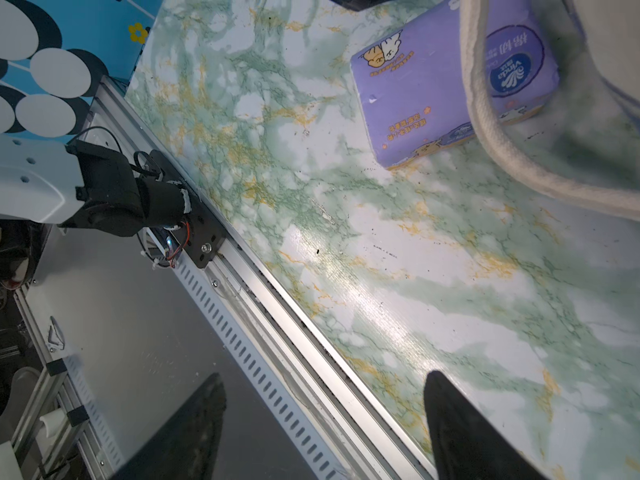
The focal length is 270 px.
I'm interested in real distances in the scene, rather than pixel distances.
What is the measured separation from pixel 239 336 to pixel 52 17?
0.530 m

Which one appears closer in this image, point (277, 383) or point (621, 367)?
point (621, 367)

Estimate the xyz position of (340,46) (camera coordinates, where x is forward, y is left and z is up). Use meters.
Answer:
(0.304, -0.023, 0.208)

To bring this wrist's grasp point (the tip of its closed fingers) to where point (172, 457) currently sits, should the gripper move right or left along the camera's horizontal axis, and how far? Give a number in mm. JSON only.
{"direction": "left", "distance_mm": 36}

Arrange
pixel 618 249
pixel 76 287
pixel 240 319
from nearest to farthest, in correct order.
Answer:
pixel 618 249 → pixel 240 319 → pixel 76 287

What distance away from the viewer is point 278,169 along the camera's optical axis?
33.8 cm

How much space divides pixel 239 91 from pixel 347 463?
450 mm

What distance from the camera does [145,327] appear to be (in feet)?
1.456

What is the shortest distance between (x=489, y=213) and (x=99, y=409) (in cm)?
69.6

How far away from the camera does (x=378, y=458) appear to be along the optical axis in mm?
295

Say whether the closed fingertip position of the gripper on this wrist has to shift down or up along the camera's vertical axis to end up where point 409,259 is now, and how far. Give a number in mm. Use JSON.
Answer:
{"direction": "up", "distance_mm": 31}

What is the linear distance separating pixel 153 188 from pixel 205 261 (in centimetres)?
11.0

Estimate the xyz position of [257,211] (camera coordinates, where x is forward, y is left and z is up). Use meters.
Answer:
(0.351, 0.082, 0.035)

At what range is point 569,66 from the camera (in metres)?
0.226

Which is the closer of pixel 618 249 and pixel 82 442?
pixel 618 249

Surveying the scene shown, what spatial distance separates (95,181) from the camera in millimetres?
273

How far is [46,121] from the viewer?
1.541 feet

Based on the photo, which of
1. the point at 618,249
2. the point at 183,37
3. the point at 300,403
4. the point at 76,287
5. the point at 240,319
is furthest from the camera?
the point at 76,287

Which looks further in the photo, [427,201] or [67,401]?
[67,401]

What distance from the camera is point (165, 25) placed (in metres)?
0.415

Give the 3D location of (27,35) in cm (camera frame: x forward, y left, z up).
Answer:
(39.1, 43.8, 28.3)

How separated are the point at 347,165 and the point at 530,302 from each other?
0.212 meters

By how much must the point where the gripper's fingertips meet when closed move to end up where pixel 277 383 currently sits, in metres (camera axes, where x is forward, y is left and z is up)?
(0.245, 0.053, -0.119)

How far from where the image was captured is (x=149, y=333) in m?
0.440

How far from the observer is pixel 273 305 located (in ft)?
1.128

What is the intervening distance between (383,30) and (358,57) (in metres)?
0.078

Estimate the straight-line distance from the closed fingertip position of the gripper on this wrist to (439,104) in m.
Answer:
0.214
